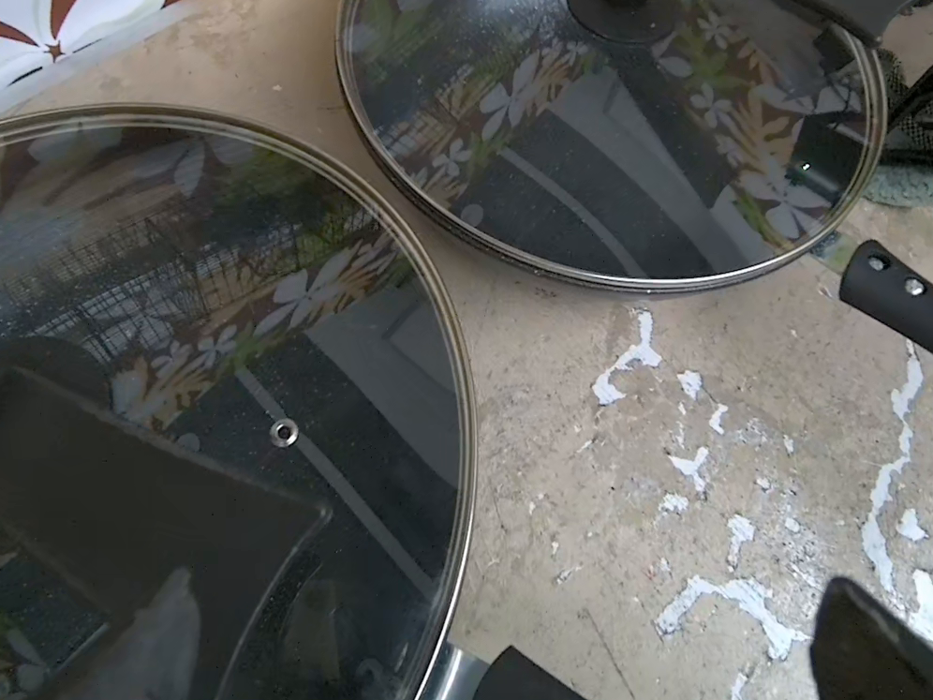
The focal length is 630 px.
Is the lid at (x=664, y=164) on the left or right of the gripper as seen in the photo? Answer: Right, that's it.
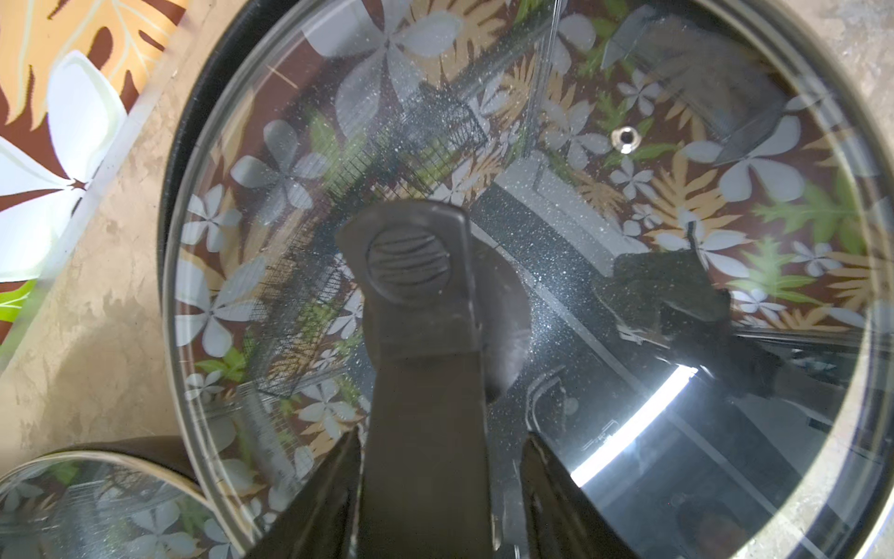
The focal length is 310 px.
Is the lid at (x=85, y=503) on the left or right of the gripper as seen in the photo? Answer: Left, that's it.
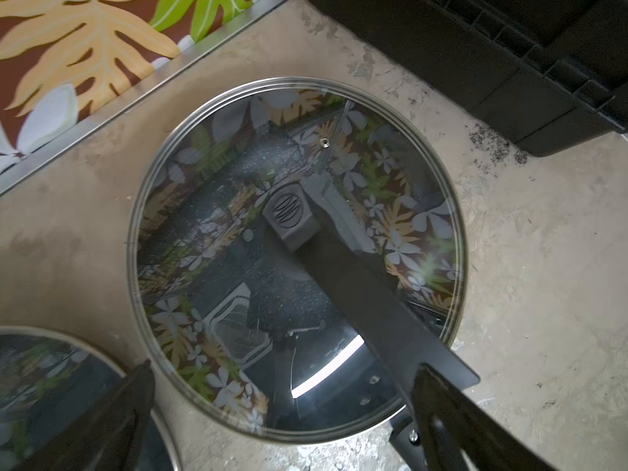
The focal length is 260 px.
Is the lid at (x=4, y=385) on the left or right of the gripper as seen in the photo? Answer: Left, that's it.
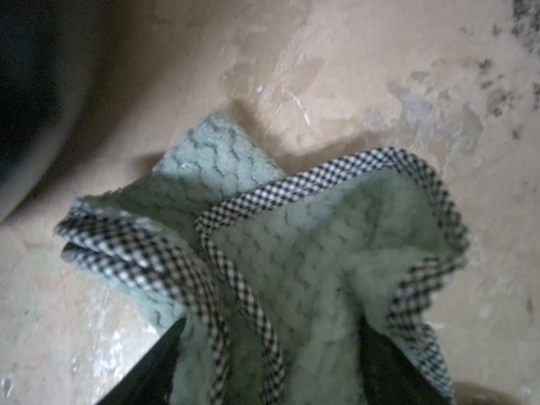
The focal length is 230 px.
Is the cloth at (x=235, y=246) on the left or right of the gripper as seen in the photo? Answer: Left, that's it.
